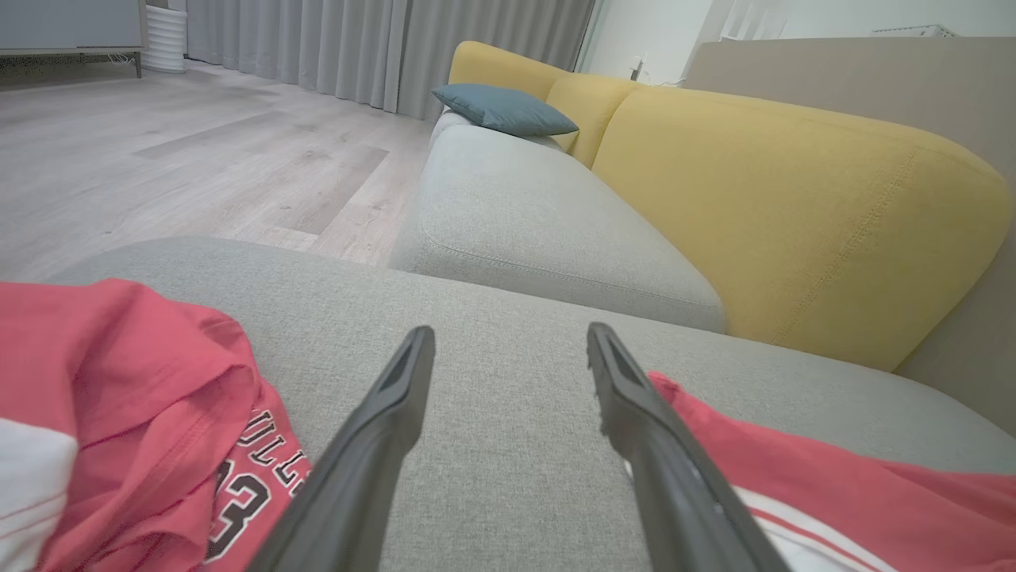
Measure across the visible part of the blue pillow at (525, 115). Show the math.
Physical size ≈ 64.6 cm
Endpoints: (433, 92), (578, 128)
Size in the image = √((578 - 433)² + (128 - 92)²) = 149 px
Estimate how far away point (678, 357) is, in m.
0.359
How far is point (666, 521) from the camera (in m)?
0.062
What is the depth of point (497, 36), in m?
3.079
